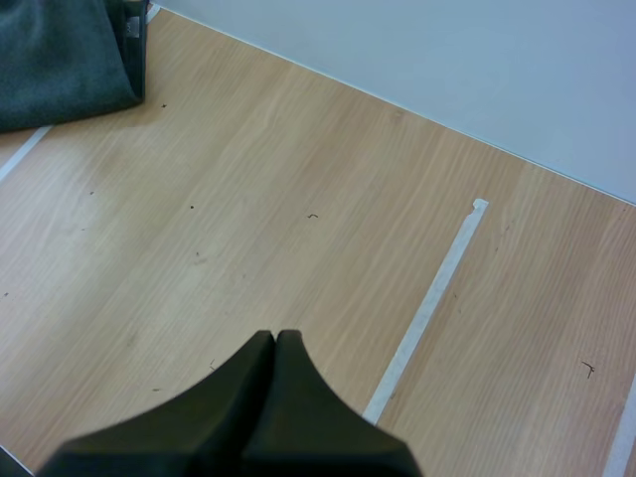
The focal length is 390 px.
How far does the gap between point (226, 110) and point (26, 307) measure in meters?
0.271

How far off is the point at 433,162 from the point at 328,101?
128mm

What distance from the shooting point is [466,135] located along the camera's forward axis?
0.380 m

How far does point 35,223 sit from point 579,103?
557 millimetres

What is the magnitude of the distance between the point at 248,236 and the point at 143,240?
0.337 ft

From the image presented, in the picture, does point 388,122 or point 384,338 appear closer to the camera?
point 384,338

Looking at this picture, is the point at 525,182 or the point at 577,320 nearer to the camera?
the point at 577,320

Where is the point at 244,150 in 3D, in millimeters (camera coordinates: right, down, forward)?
(-79, -94, 393)

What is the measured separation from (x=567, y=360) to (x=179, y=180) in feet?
1.256

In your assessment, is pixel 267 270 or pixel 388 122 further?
pixel 388 122

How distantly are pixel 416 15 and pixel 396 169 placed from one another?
20.1 centimetres

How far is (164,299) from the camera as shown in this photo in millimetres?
345

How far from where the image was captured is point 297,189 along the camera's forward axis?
374mm

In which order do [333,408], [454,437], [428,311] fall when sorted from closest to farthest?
[333,408], [454,437], [428,311]

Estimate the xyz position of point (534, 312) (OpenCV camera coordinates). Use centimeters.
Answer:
(17.6, 5.9, 31.7)

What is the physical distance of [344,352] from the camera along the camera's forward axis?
31.8 centimetres

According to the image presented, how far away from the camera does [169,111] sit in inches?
16.46

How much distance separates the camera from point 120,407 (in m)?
0.316

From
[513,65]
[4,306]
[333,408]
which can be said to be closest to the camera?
[333,408]

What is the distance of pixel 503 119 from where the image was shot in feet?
1.248

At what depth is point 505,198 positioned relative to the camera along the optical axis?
0.353 meters

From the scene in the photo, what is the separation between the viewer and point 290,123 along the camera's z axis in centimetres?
40.0

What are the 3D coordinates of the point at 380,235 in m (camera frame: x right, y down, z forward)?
(0.052, -0.006, 0.351)
